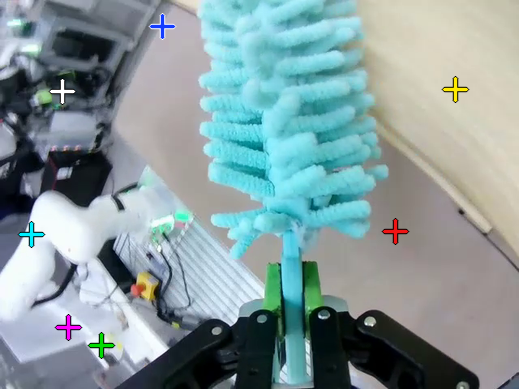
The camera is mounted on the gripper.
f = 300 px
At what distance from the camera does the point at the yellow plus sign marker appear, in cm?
Judging by eye, the point at the yellow plus sign marker is 13.8 cm from the camera.

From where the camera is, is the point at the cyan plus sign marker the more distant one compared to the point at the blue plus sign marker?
no

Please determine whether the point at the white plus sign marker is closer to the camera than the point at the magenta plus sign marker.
no

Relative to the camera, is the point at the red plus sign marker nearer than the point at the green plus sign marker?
yes

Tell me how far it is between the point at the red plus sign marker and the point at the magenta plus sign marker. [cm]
Taking depth into account, the point at the red plus sign marker and the point at the magenta plus sign marker are 86.7 cm apart.

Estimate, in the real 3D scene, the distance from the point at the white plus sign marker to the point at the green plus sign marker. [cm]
Measured point to point, the point at the white plus sign marker and the point at the green plus sign marker are 164.2 cm apart.

